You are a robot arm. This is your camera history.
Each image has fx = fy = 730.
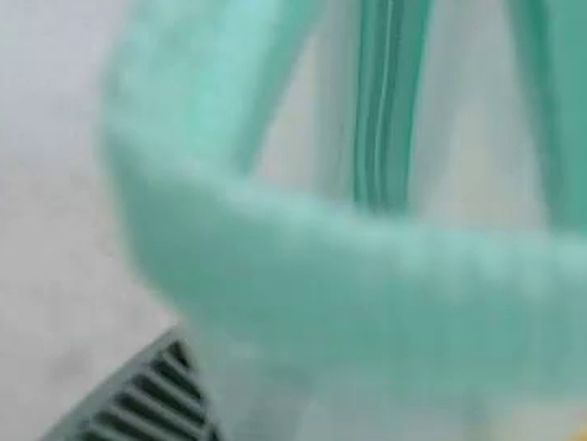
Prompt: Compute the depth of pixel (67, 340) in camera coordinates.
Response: 25.6 centimeters

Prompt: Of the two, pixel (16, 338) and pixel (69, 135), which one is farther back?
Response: pixel (69, 135)

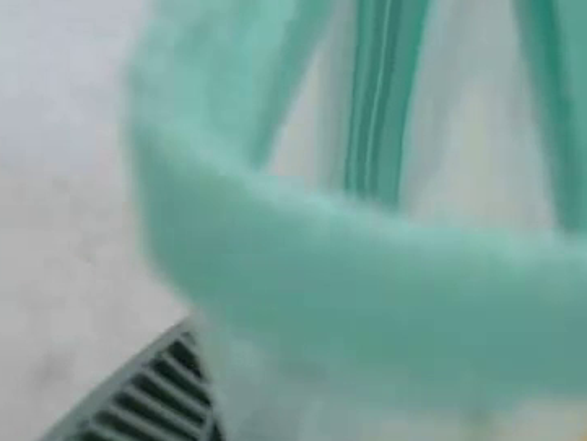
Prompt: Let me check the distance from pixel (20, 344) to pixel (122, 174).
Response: 7.3 centimeters

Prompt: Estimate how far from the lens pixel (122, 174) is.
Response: 29.2 centimeters

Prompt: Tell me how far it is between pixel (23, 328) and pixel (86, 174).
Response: 6.5 centimeters

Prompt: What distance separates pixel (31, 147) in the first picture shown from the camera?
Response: 30.0 centimeters

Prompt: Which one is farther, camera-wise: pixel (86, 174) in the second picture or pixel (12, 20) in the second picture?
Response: pixel (12, 20) in the second picture

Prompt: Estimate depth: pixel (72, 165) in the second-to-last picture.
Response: 29.6 centimeters

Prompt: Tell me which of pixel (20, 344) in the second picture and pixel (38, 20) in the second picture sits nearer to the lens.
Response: pixel (20, 344) in the second picture

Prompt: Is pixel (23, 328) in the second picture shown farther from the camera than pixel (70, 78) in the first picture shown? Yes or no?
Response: no

